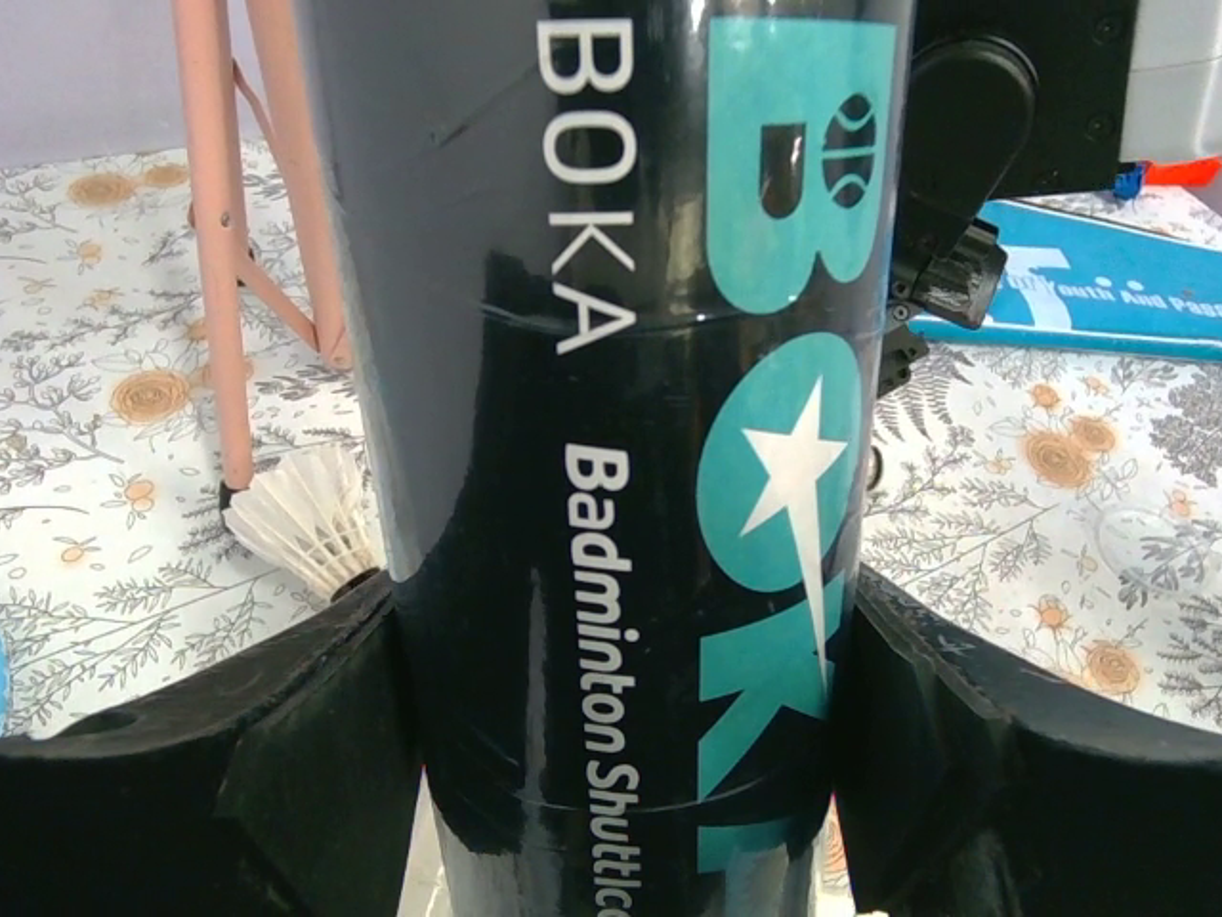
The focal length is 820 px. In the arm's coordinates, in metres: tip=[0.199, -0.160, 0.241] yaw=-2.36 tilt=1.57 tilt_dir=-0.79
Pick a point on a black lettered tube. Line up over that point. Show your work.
Black lettered tube: pixel (611, 163)
Where the gripper would land: (567, 881)
Gap right in the image ≈ -0.014 m, ignoring height (the point only appears right of the landing spot because of the viewpoint)
Gap up in the image ≈ -0.021 m, ignoring height (the point only appears above the landing spot because of the viewpoint)
Image right, in the arm's axes = (cos(yaw), sin(yaw)) = (cos(-2.36), sin(-2.36)) = (-0.710, -0.704)
Image up, in the arm's axes = (-sin(yaw), cos(yaw)) = (0.704, -0.710)
Move = gap right · image right + gap up · image up = -0.014 · (-0.710, -0.704) + (-0.021) · (0.704, -0.710) = (-0.005, 0.025) m
Target = tip + move = (0.199, -0.160) + (-0.005, 0.025) = (0.194, -0.135) m
Length of the move = √((-0.005)² + 0.025²) = 0.025 m
Lined up before moving (within 0.02 m)? 0.025 ≥ 0.02, so no
